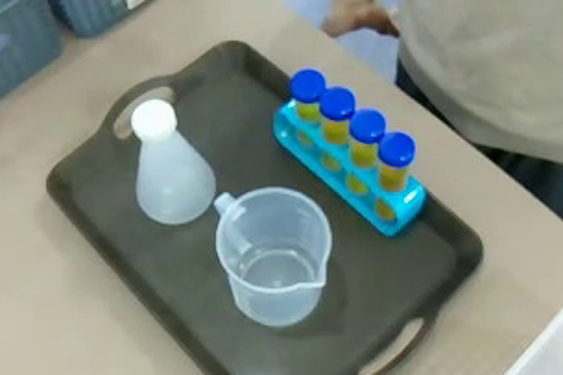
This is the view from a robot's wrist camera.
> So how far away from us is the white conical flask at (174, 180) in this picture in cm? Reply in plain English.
It's about 64.3 cm away.
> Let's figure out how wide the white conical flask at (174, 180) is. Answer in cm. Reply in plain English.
About 6.7 cm across.
